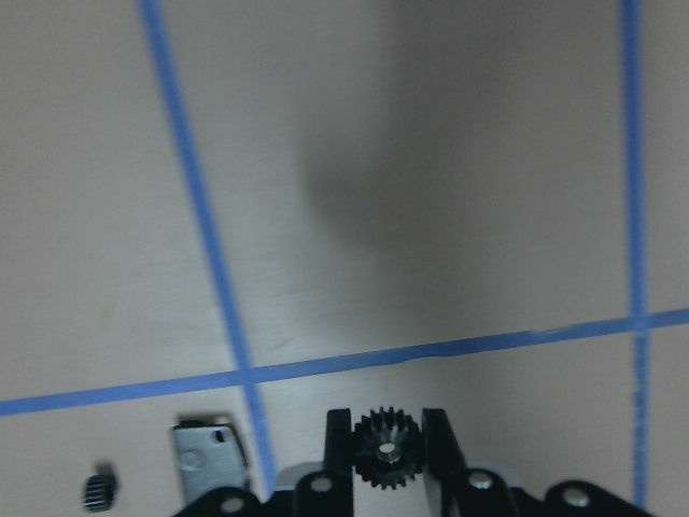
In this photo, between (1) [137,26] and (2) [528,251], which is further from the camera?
(2) [528,251]

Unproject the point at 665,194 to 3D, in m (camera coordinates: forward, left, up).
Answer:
(0.279, -0.178, 0.037)

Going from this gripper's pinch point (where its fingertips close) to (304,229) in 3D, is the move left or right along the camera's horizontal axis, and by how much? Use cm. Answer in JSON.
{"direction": "left", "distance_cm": 3.6}

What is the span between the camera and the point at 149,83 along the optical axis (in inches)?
9.95

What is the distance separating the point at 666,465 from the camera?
1.069ft

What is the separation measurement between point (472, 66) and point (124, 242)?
0.681 feet

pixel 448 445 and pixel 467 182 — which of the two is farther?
pixel 467 182

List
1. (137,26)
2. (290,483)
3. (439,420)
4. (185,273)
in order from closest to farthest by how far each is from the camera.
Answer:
(290,483) → (439,420) → (137,26) → (185,273)

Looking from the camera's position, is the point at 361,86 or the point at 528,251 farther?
the point at 528,251

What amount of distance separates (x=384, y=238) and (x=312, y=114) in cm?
7.7

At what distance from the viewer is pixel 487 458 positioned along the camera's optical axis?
318 millimetres

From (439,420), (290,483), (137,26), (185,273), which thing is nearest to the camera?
(290,483)

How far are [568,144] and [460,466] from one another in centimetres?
20.8

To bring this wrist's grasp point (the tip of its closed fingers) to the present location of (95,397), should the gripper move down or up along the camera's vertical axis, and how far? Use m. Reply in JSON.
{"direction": "down", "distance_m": 0.024}

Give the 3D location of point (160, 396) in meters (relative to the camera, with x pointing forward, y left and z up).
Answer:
(0.298, 0.111, -0.081)

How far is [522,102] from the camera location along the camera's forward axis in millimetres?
263

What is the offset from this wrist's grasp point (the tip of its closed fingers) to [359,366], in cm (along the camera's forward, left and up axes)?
(13.8, 0.5, -0.6)

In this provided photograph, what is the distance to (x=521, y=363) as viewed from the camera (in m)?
0.30

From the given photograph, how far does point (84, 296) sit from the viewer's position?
0.920ft

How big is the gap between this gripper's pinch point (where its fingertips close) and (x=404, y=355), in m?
0.14

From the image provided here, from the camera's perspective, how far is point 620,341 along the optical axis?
0.30 metres

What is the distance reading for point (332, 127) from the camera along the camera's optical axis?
0.26 m

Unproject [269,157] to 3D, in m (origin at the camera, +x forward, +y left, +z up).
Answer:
(0.265, 0.041, 0.054)

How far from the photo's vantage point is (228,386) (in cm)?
29.8

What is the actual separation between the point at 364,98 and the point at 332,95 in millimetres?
17

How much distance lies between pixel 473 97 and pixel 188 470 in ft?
0.90
